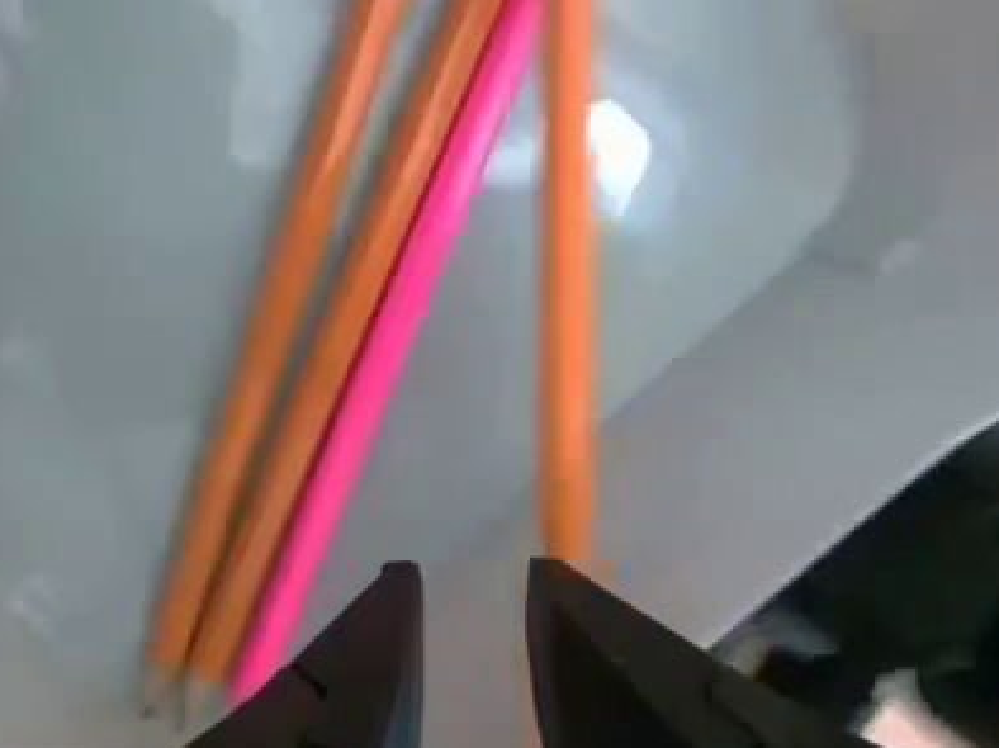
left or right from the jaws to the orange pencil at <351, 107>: Left
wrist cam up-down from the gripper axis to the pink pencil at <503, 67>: 6.8cm up
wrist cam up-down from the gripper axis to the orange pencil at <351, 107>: 6.2cm up
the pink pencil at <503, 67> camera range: 13.6cm
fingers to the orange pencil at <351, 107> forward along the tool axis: 4.9cm
